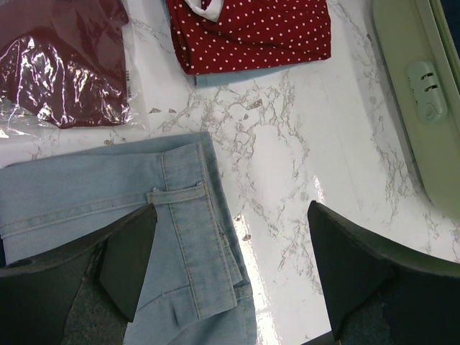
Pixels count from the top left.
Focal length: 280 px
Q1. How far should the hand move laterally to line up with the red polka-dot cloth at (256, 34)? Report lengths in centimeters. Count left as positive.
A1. -2.8

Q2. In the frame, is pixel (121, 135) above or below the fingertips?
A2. above

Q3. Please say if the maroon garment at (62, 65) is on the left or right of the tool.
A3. left

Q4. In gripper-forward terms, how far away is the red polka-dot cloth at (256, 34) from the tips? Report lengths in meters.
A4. 0.252

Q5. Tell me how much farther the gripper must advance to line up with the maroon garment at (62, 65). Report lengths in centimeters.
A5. 17.5

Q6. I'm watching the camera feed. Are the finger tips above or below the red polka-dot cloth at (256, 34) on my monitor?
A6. below

